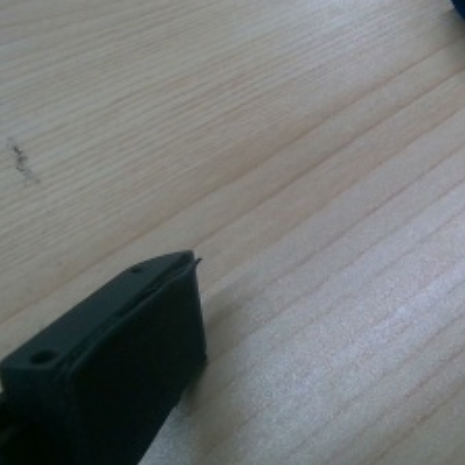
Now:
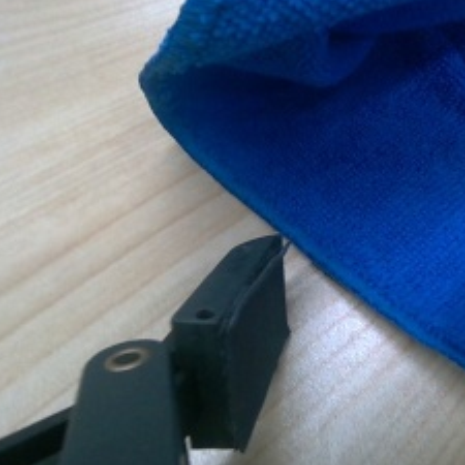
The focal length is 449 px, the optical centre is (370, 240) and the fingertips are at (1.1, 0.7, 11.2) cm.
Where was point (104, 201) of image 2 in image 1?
[395, 53]
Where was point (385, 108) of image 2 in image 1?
out of view
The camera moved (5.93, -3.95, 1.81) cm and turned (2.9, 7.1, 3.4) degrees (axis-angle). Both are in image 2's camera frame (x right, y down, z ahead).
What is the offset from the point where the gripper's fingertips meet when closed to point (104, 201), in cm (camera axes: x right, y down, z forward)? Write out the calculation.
In image 1: (395, 53)
Lens distortion: small
Corrected for the turn = (395, 53) rotated by (-2.9, -7.1, -3.4) degrees = (329, 79)
Disparity in x = 329 − 104 = 225 px
Pixels from centre = 329 − 370 = -41 px
Depth = (focal length × move right − pixels from centre × move ahead) ÷ disparity = (449 × 5.93 − (-41) × 1.81) ÷ 225 = (2662.57 − (-74.21)) ÷ 225 = 2736.78 ÷ 225 = 12.2 cm
Right of the camera = (x − centre x) × depth ÷ focal length = (104 − 370) × 12.2 ÷ 449 = -7.2 cm
Down from the camera = (y − centre y) × depth ÷ focal length = (201 − 240) × 12.2 ÷ 449 = -1.1 cm
From the fingertips = (right, down, depth) − fingertips = (-7.2, -1.1, 12.2) − (1.1, 0.7, 11.2) = (-8.3, -1.8, 1.0) cm
Between the fingers? no
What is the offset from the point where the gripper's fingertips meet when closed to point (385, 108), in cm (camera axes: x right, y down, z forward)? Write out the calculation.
In image 1: out of view, so can't triangulate
Depth ≈ 12.2 cm
Right of the camera = (x − centre x) × depth ÷ focal length = (385 − 370) × 12.2 ÷ 449 = 0.4 cm
Down from the camera = (y − centre y) × depth ÷ focal length = (108 − 240) × 12.2 ÷ 449 = -3.6 cm
From the fingertips = (right, down, depth) − fingertips = (0.4, -3.6, 12.2) − (1.1, 0.7, 11.2) = (-0.7, -4.3, 1.0) cm
Between the fingers? no
